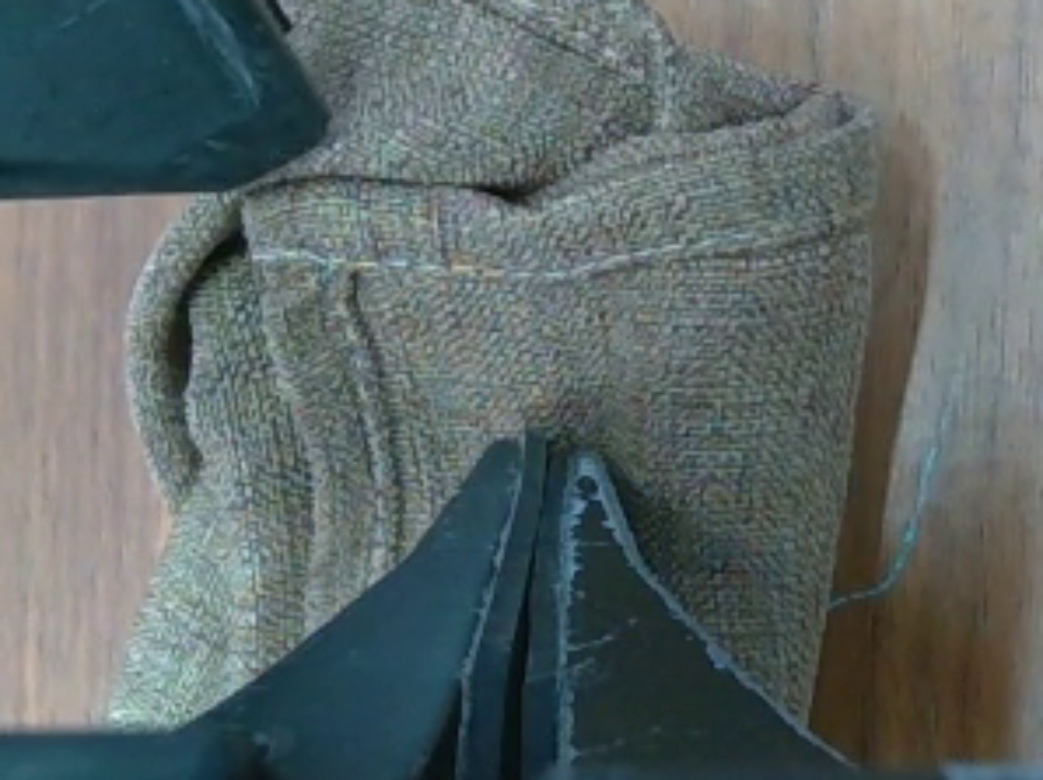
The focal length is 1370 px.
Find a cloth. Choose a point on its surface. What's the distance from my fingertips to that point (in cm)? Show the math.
Where the fingertips would meet: at (549, 485), depth ≈ 14.8 cm
Cloth: at (582, 229), depth ≈ 14.0 cm
Ahead = object depth - fingertip depth = 14.0 - 14.8 = -0.8 cm
Right of the fingertips ≈ 0.4 cm
Down from the fingertips ≈ -2.8 cm
Total distance = √(ahead² + right² + down²) = √((-0.8)² + 0.4² + (-2.8)²) = 2.9 cm
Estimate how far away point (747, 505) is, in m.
0.142
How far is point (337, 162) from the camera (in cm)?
14.7
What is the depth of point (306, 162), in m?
0.148
